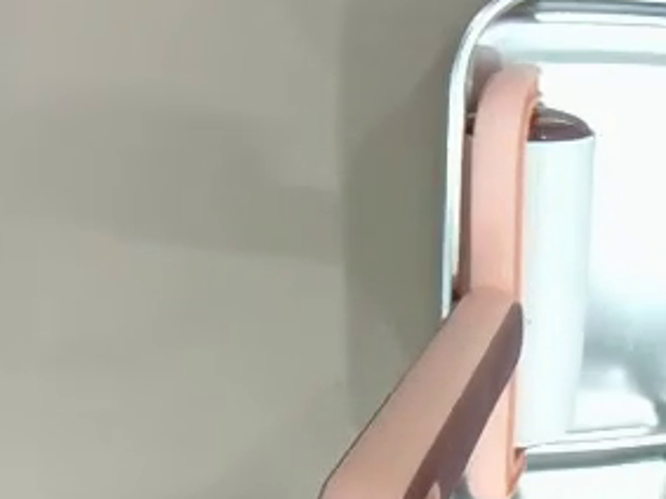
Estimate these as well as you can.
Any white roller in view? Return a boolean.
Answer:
true
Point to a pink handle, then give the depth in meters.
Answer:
column 408, row 441, 0.158 m
